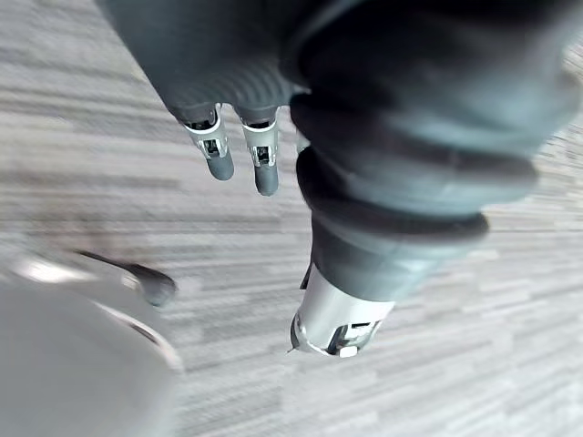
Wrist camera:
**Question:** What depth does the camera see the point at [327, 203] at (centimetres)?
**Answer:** ~6.9 cm.

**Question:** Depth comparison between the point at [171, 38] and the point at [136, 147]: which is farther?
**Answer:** The point at [136, 147].

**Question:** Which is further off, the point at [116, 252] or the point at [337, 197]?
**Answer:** The point at [116, 252].

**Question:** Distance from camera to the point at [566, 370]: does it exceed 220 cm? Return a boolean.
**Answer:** False

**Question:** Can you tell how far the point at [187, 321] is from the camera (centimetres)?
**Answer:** ~54.4 cm.

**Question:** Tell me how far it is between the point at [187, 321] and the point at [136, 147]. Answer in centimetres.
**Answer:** ~34.5 cm.

